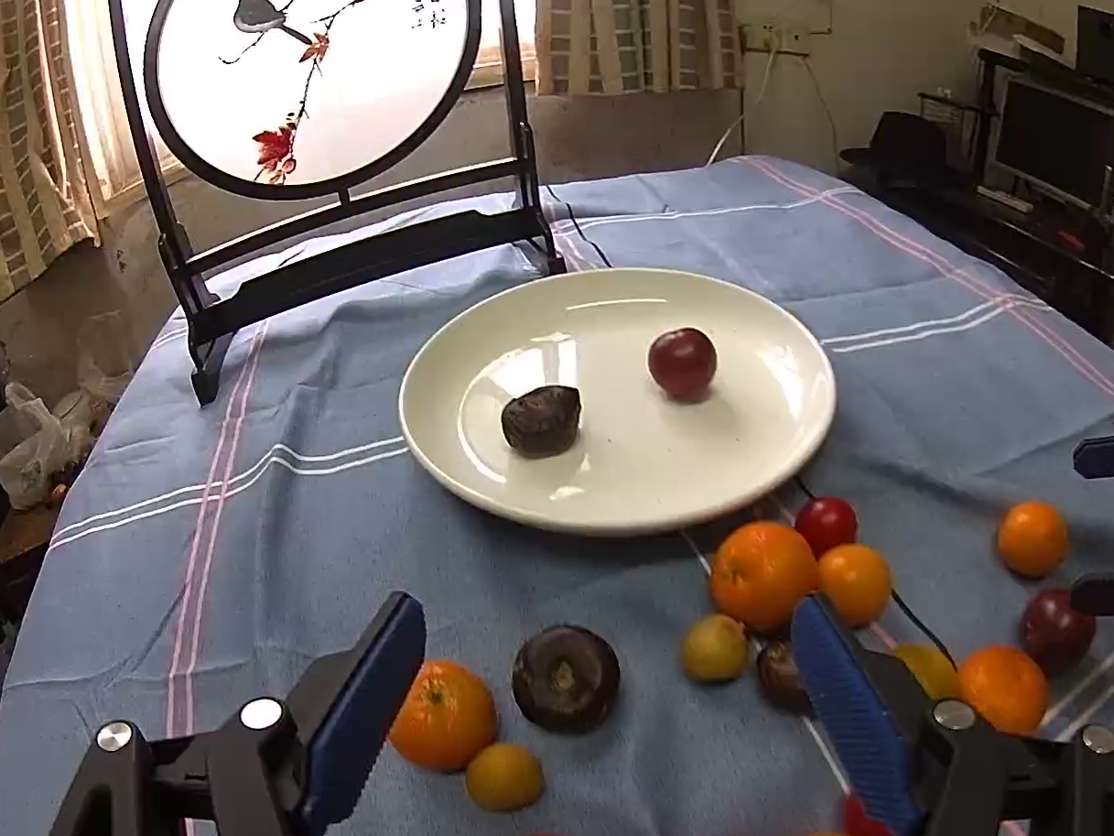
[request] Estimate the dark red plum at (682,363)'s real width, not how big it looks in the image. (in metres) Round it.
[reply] 0.04 metres
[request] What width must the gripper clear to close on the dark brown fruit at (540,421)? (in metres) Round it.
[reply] 0.04 metres
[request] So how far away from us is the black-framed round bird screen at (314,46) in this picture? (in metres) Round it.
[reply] 0.32 metres
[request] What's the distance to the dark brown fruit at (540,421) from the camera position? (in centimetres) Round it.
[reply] 29 centimetres
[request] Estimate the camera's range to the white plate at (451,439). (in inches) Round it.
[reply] 12 inches
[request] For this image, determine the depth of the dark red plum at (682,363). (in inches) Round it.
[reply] 12 inches
